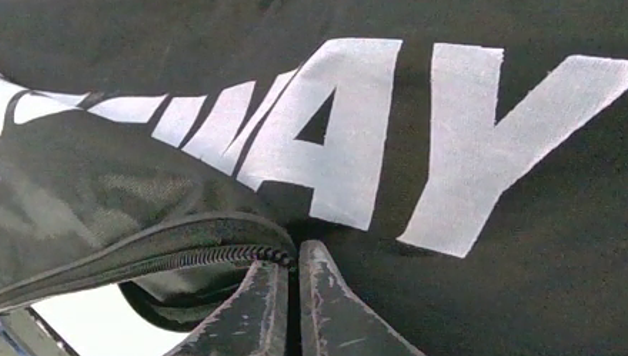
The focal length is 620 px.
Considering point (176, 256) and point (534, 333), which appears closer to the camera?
point (176, 256)

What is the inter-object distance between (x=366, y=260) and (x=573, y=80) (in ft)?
0.299

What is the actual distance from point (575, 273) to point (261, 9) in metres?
0.150

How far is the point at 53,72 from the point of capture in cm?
26.8

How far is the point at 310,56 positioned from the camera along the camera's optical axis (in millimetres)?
229

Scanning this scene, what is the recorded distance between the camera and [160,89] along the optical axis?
24.4 cm

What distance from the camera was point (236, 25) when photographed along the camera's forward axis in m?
0.244

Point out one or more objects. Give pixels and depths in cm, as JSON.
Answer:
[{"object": "zip", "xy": [174, 246], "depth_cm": 19.4}]

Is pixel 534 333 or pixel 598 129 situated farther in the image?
pixel 534 333

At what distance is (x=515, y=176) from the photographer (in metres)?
0.205

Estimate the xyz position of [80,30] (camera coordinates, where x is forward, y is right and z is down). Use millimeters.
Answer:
(268, -103, -65)

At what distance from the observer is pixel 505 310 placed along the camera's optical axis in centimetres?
21.6

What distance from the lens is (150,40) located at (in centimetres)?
25.6

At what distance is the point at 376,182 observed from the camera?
218 millimetres

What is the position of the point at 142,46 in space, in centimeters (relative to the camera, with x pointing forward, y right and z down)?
(25.6, -7.3, -5.5)

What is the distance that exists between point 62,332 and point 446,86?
40.4 centimetres

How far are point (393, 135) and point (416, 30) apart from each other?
3.8cm

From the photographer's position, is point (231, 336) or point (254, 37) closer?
point (231, 336)
